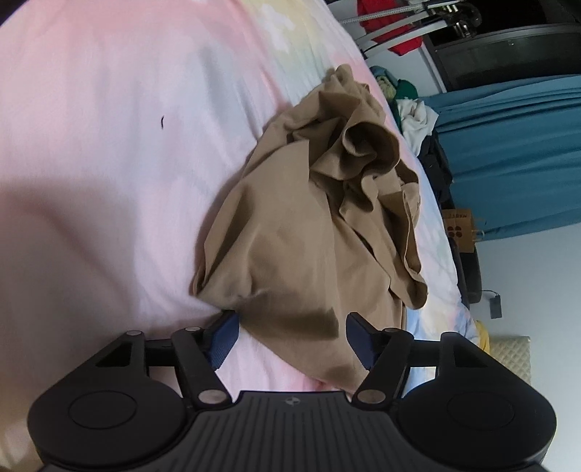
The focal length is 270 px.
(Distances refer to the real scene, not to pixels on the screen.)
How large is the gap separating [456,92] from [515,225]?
4.375 feet

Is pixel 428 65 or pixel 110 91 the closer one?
pixel 110 91

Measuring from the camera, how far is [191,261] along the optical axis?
0.12 m

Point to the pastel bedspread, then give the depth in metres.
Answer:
[109,145], 0.085 metres

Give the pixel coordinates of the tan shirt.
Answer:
[301,232]

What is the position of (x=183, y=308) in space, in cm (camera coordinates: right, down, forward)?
(-5.1, 2.5, 11.8)

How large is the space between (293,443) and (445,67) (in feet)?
6.68

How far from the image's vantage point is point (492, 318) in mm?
1581

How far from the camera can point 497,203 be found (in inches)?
67.25

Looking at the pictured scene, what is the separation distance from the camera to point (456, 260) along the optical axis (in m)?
1.29

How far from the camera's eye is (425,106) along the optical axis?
1.15 meters

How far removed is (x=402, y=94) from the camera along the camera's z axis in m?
1.18

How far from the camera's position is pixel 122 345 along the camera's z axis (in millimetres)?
78

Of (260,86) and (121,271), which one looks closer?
(121,271)

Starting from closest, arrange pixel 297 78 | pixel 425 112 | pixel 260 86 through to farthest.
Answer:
1. pixel 260 86
2. pixel 297 78
3. pixel 425 112

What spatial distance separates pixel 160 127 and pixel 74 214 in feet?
0.19

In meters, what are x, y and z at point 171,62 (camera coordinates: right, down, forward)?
(-0.065, -0.103, 0.108)

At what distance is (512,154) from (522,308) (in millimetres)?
1123

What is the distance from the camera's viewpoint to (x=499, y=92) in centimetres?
104.5
